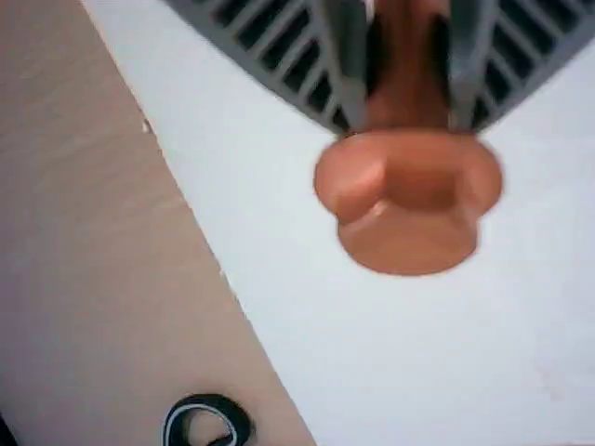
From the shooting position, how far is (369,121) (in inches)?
3.19

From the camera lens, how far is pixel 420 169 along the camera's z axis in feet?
0.258

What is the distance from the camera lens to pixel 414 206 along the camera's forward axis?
0.246 feet

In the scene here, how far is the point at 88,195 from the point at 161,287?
7.3cm

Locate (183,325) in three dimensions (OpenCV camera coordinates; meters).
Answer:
(-0.071, 0.064, 0.263)

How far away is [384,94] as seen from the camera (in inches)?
3.18

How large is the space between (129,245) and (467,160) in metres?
0.230

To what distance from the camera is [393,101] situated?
80mm

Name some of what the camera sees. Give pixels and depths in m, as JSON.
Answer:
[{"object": "bolt", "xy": [409, 200], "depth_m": 0.075}]

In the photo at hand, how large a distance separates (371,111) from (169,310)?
0.219 meters

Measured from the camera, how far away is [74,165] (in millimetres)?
261

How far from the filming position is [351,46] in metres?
0.074

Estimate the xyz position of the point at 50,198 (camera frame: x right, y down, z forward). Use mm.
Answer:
(-154, -15, 263)

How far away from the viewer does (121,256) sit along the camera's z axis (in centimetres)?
26.4
